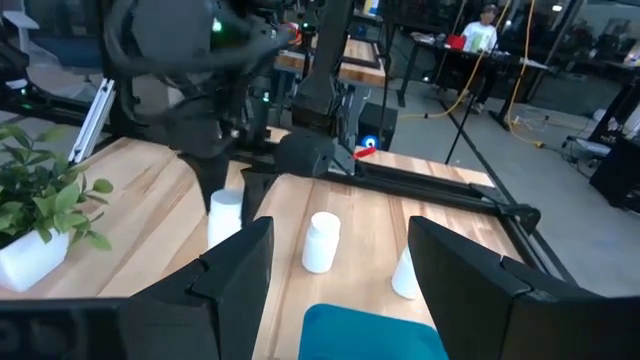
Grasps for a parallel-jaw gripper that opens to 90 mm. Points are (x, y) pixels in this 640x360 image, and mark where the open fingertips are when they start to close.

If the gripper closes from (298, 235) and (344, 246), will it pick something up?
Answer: Yes

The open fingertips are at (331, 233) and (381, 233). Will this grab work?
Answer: No

